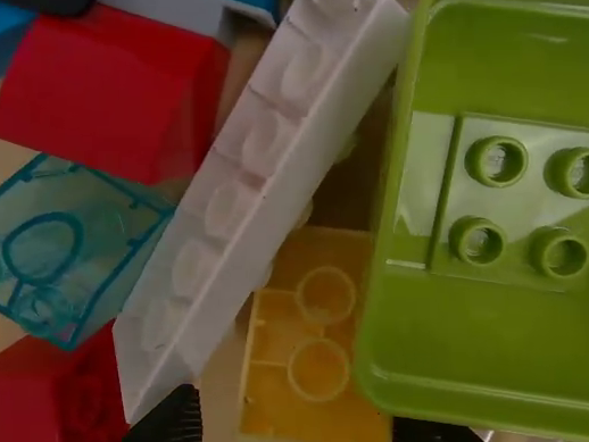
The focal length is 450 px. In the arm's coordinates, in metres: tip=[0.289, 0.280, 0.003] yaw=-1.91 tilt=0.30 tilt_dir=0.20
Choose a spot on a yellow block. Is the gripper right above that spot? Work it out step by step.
Yellow block: pixel (301, 398)
Spot straight below the gripper: (297, 407)
Error right in the picture ≈ 0.001 m
Error up in the picture ≈ 0.003 m
Picture right, in the arm's axes = (cos(yaw), sin(yaw)) = (cos(-1.91), sin(-1.91)) = (-0.333, -0.943)
Picture up, in the arm's axes = (-sin(yaw), cos(yaw)) = (0.943, -0.333)
Move = error right × picture right + error up × picture up = 0.001 × (-0.333, -0.943) + 0.003 × (0.943, -0.333) = (0.002, -0.002) m
Target = tip + move = (0.289, 0.280) + (0.002, -0.002) = (0.291, 0.278) m
Length of the move = √(0.002² + (-0.002)²) = 0.003 m
Lined up (within 0.02 m)? 0.003 < 0.02, so yes
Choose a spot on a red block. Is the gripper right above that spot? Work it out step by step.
Red block: pixel (112, 91)
Spot straight below the gripper: (297, 407)
Error right in the picture ≈ -0.034 m
Error up in the picture ≈ 0.066 m
Picture right, in the arm's axes = (cos(yaw), sin(yaw)) = (cos(-1.91), sin(-1.91)) = (-0.333, -0.943)
Picture up, in the arm's axes = (-sin(yaw), cos(yaw)) = (0.943, -0.333)
Move = error right × picture right + error up × picture up = -0.034 × (-0.333, -0.943) + 0.066 × (0.943, -0.333) = (0.074, 0.010) m
Target = tip + move = (0.289, 0.280) + (0.074, 0.010) = (0.363, 0.290) m
Length of the move = √(0.074² + 0.010²) = 0.075 m
Lined up (within 0.02 m)? 0.075 ≥ 0.02, so no
